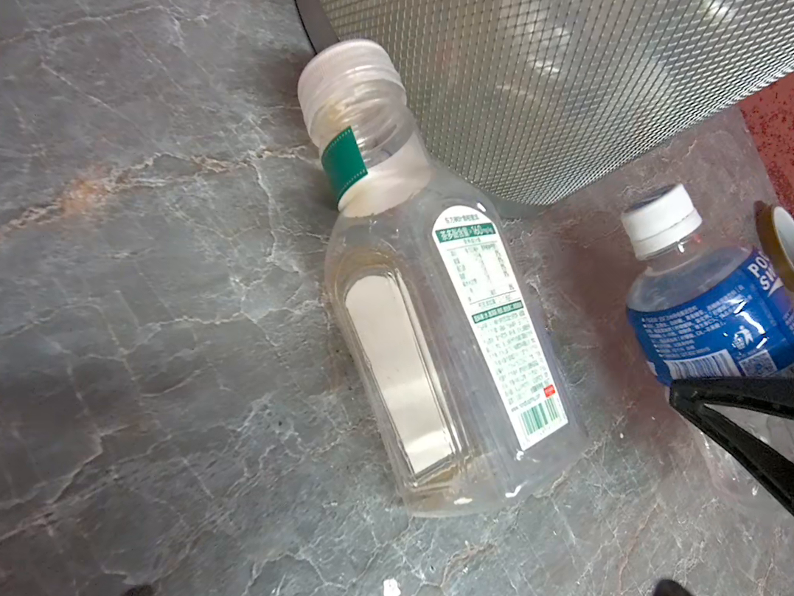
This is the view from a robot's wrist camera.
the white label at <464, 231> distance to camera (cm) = 17
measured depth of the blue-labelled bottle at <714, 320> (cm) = 22
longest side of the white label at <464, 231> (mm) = 77
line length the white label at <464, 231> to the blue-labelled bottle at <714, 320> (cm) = 13
